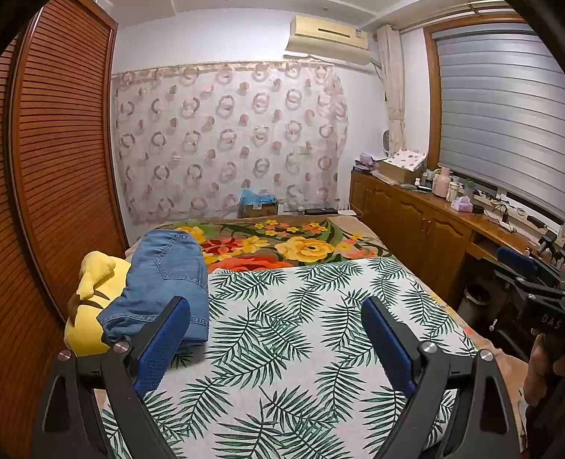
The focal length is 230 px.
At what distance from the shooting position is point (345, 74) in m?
1.741

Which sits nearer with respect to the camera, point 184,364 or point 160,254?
point 184,364

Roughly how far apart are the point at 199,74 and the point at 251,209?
1.258m

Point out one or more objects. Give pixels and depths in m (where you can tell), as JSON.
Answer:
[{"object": "palm-leaf cloth", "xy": [299, 361], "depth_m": 0.309}, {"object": "wooden cabinet", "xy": [432, 222], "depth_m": 1.241}, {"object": "cardboard box", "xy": [260, 209], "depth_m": 1.819}, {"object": "yellow plush toy", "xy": [91, 298], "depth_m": 0.434}, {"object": "slatted wooden wardrobe", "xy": [57, 156]}, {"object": "flowered blanket", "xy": [281, 246], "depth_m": 1.121}]

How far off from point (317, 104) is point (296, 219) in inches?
44.38

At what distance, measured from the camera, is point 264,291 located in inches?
18.12

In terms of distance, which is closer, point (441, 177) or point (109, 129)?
point (109, 129)

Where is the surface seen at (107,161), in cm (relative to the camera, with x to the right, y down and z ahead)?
(-86.3, -35.0, 85.7)

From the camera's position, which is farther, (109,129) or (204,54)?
(204,54)

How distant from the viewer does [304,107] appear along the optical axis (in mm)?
1800

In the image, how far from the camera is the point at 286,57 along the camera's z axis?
62.66 inches

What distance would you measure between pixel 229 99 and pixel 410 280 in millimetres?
1827

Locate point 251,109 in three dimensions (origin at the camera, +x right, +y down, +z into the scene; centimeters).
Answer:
(-24.6, -100.4, 171.9)

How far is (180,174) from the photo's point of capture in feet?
5.798

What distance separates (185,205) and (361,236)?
4.771ft

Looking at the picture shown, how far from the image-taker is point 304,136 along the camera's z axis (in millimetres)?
1888

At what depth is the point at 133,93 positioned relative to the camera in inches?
54.37

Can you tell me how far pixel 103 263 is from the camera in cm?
51.6
